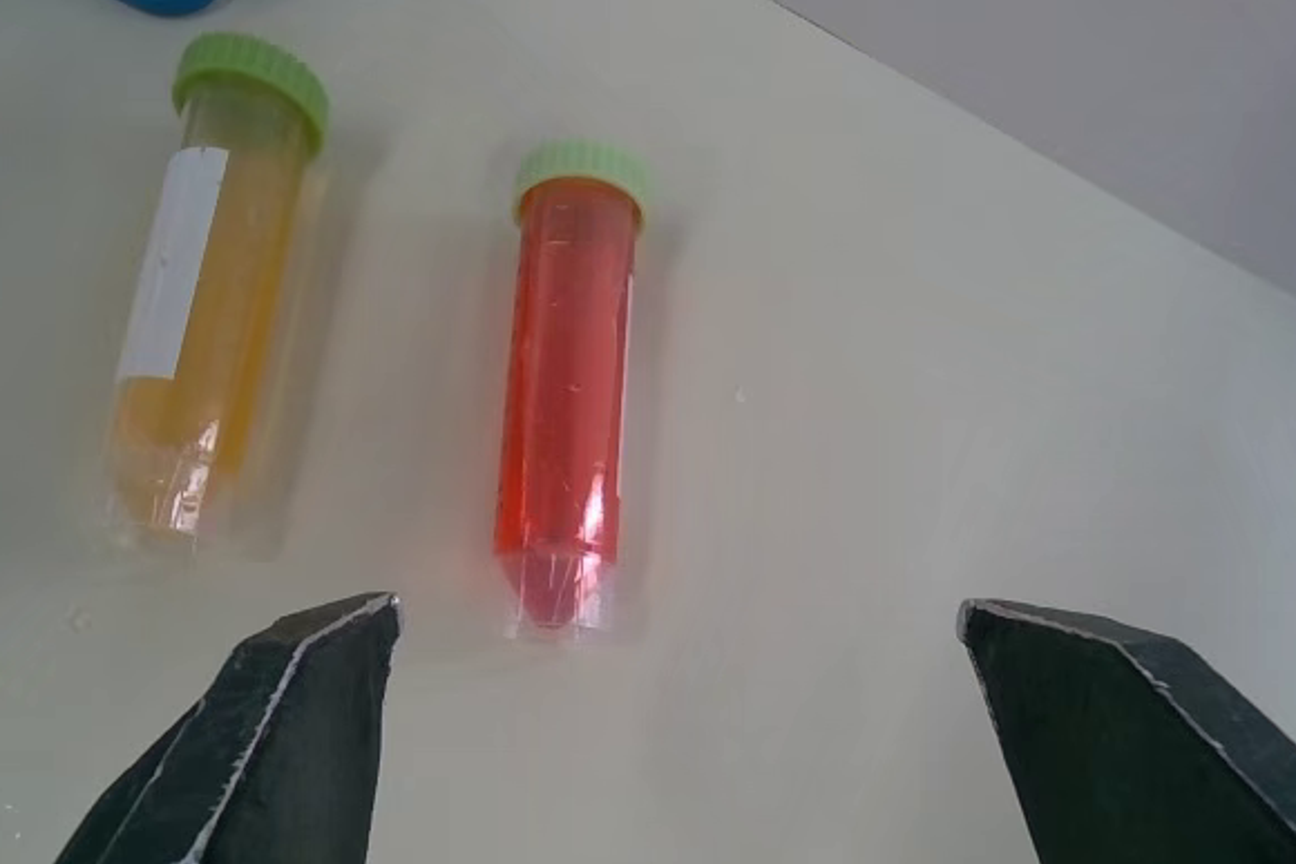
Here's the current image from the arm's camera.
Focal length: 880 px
Let's figure out how wide the red tube at (566, 405) is. Report lengths in inches. Format: JSON
Answer:
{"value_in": 1.1}
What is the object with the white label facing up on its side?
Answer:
A capped plastic tube
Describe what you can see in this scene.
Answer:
Two clear plastic tubes with green screw caps lie on a pale, smooth surface, one holding yellow-orange contents and the other red. Part of a blue object shows at the top left edge. The two dark jaws of a gripper reach in from the bottom corners.
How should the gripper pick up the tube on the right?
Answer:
Close the jaws gently across the middle of its body from both sides, without squeezing hard, and lift it steadily.
